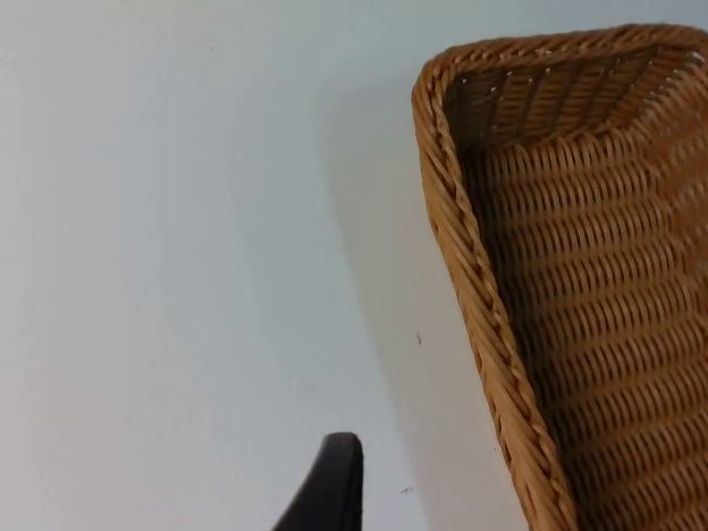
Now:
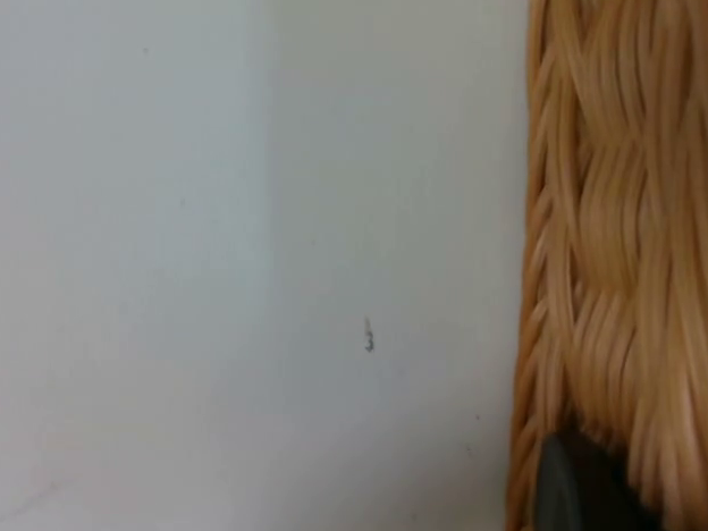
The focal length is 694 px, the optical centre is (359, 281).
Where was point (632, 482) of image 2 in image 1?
on the gripper
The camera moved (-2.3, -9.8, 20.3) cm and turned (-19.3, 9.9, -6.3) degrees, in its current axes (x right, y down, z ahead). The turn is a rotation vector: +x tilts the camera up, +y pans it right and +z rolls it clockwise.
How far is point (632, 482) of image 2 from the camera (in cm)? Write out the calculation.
Match in image 1: it moves with the camera, so can't triangulate
Depth ≈ 9.8 cm
